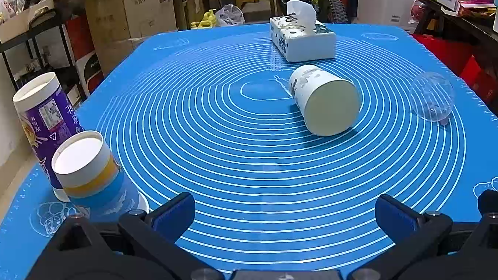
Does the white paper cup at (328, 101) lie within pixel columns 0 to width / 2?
no

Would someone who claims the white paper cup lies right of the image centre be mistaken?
no

